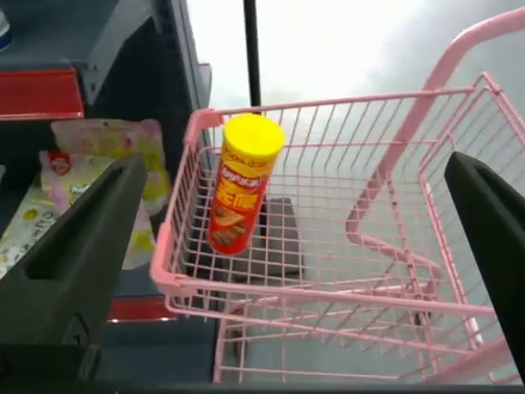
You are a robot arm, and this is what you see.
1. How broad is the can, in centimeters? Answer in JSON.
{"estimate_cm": 6.1}
